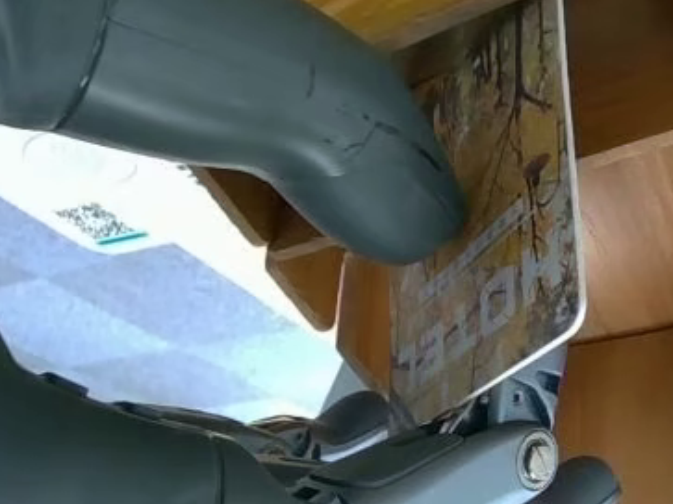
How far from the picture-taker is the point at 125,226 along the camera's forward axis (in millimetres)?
281

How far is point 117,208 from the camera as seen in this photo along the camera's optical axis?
271 millimetres

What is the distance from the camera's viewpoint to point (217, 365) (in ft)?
8.71

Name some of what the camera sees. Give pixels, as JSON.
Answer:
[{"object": "patterned room key card", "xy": [503, 219]}]

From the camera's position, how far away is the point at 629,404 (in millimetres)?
207

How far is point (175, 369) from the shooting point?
8.980 feet

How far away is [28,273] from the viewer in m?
2.31

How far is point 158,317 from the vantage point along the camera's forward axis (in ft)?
7.93

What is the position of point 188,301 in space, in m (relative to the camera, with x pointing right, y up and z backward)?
(-0.394, -0.137, -2.289)

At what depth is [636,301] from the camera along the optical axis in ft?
0.69
